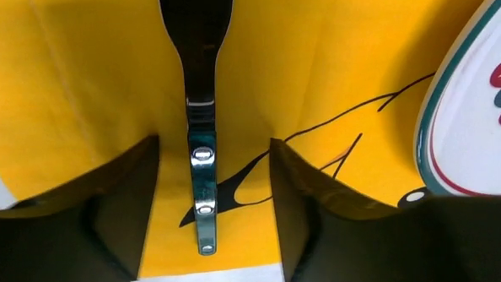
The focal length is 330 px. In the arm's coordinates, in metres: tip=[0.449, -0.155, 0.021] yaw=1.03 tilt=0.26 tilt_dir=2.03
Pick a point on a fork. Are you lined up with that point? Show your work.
Fork: pixel (196, 2)
Going straight down, the gripper lands at: (212, 145)
Offset right in the picture: about -0.003 m
Offset up in the picture: about 0.068 m
Picture right, in the arm's axes = (cos(yaw), sin(yaw)) = (cos(1.03), sin(1.03)) = (0.515, 0.857)
Picture up, in the arm's axes = (-sin(yaw), cos(yaw)) = (-0.857, 0.515)
Move = offset right * picture right + offset up * picture up = -0.003 * (0.515, 0.857) + 0.068 * (-0.857, 0.515) = (-0.060, 0.032) m
Goal = tip + move = (0.449, -0.155) + (-0.060, 0.032) = (0.389, -0.123) m
Distance to move = sqrt((-0.060)^2 + 0.032^2) = 0.068 m
Lined up (within 0.02 m)? 0.068 >= 0.02, so no
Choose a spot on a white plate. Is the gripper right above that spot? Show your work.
White plate: pixel (459, 127)
Going straight down, the gripper lands at: (212, 145)
Offset right in the picture: about 0.116 m
Offset up in the picture: about 0.003 m
Picture right, in the arm's axes = (cos(yaw), sin(yaw)) = (cos(1.03), sin(1.03)) = (0.515, 0.857)
Picture up, in the arm's axes = (-sin(yaw), cos(yaw)) = (-0.857, 0.515)
Move = offset right * picture right + offset up * picture up = 0.116 * (0.515, 0.857) + 0.003 * (-0.857, 0.515) = (0.057, 0.101) m
Goal = tip + move = (0.449, -0.155) + (0.057, 0.101) = (0.506, -0.054) m
Distance to move = sqrt(0.057^2 + 0.101^2) = 0.116 m
Lined up (within 0.02 m)? 0.116 >= 0.02, so no
